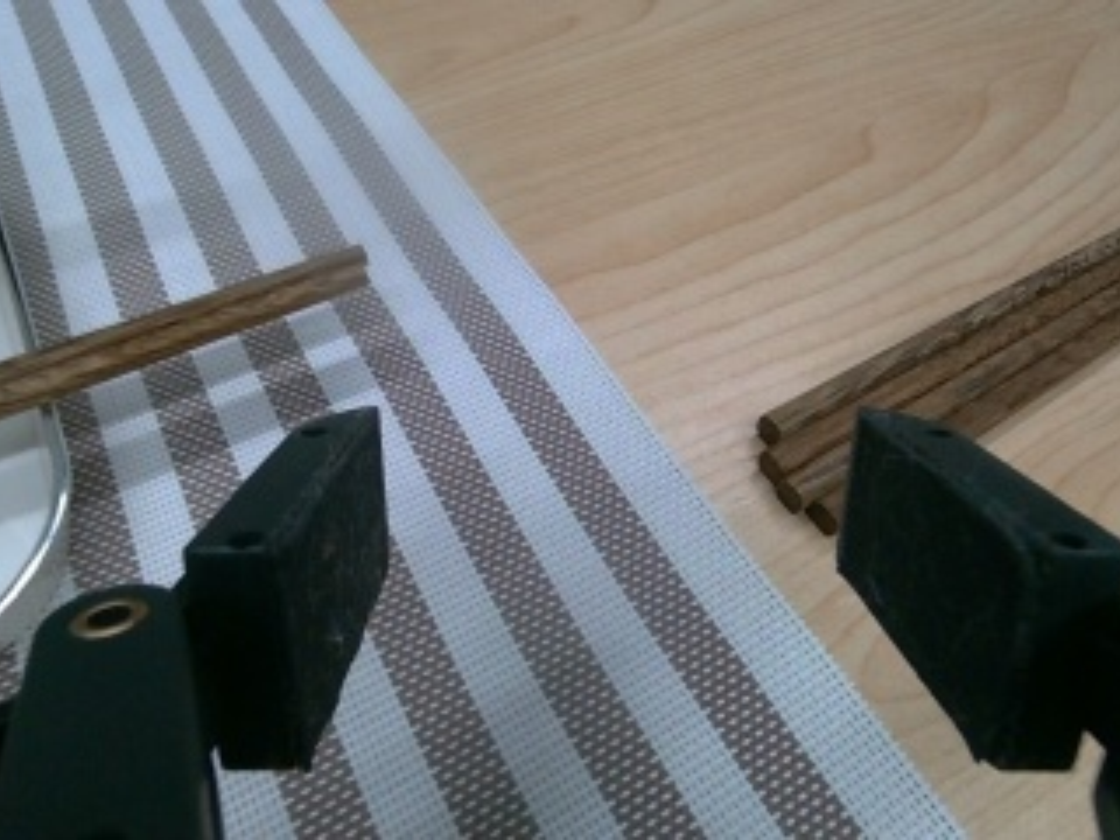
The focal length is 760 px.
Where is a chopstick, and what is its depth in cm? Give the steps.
Location: (985, 362)
Edges: (1004, 287), (1062, 375)
Size in the image = √((1062 - 1004)² + (375 - 287)²) = 105 px
True size ≈ 2.6 cm
Depth = focal length · true size / size in the image = 760 · 2.6 / 105 = 18.8 cm
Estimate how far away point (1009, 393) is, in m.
0.169
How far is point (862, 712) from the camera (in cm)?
13.3
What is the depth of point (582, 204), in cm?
20.8
